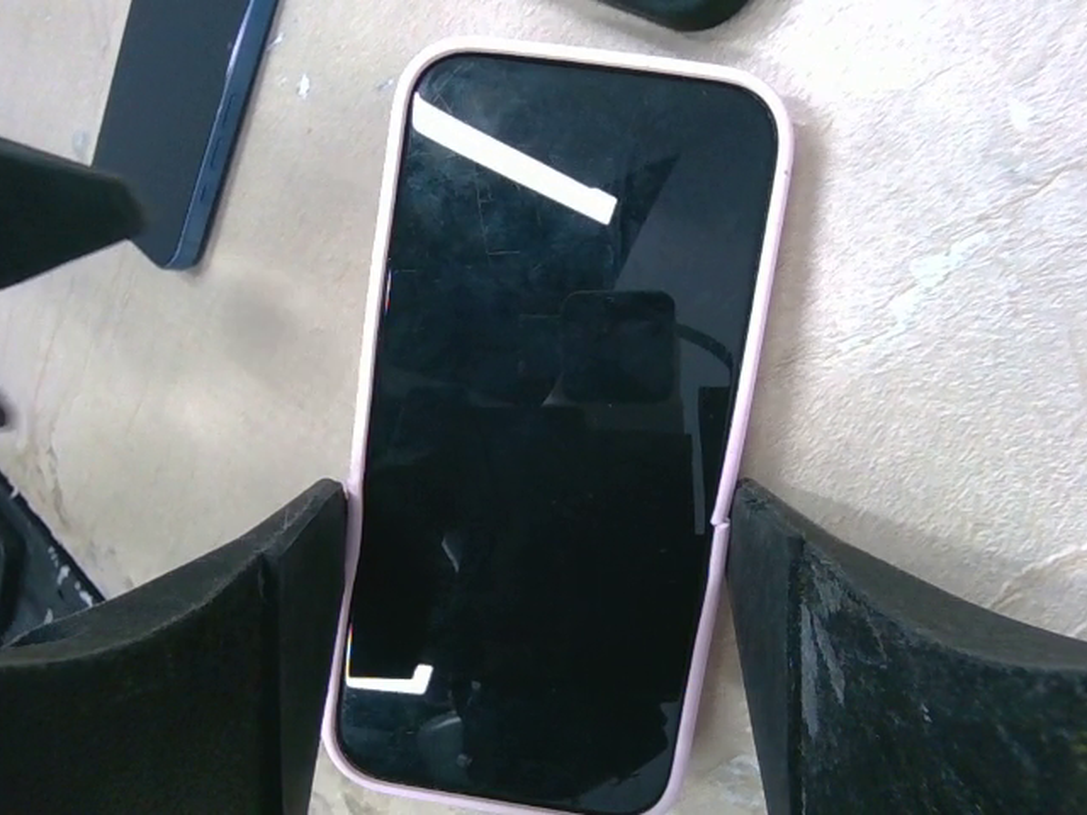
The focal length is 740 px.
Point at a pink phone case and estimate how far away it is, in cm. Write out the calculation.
Pixel: (376, 340)
Edges: (357, 406), (741, 457)
Span in pixels = sqrt((741 - 357)**2 + (457 - 406)**2) = 387 px
Physical span ~ 7.4 cm
Distance from the camera = focal length * physical span / span in pixels = 740 * 7.4 / 387 = 14.1 cm
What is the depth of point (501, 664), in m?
0.145
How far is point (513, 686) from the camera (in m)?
0.145
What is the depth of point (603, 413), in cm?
13.9
